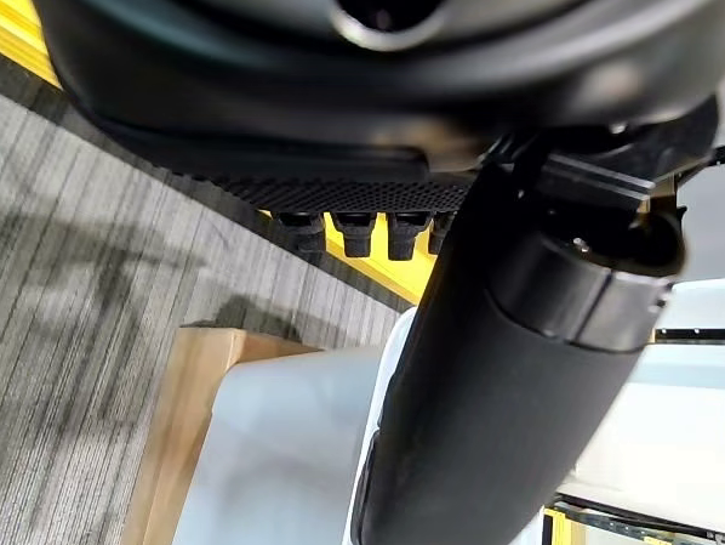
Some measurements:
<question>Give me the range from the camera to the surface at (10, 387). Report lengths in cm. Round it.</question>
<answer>~46cm</answer>
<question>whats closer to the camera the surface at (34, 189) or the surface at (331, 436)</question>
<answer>the surface at (331, 436)</answer>
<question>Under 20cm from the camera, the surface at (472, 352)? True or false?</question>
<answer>true</answer>
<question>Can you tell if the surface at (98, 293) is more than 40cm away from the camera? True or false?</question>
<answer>true</answer>
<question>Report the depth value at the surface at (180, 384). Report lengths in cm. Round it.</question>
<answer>~54cm</answer>
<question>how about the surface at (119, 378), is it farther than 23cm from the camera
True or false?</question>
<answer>true</answer>
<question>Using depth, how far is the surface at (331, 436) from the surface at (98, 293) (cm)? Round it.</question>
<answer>~43cm</answer>
